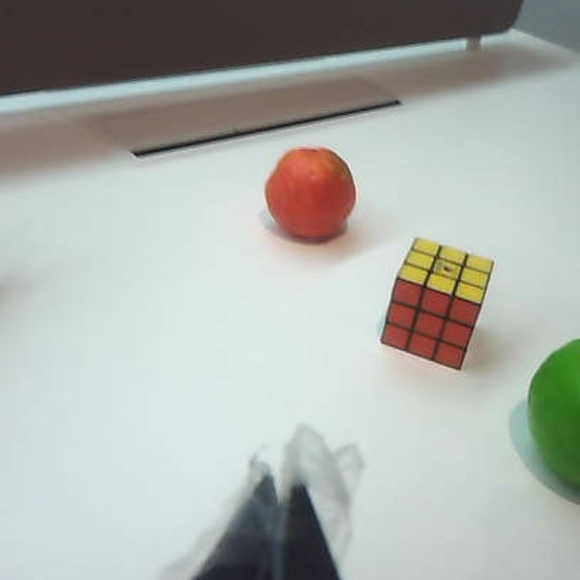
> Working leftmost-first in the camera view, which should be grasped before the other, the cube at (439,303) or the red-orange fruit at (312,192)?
The red-orange fruit.
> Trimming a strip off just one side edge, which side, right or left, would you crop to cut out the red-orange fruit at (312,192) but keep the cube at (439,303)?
Left.
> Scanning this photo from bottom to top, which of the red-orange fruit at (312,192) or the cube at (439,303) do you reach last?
The red-orange fruit.
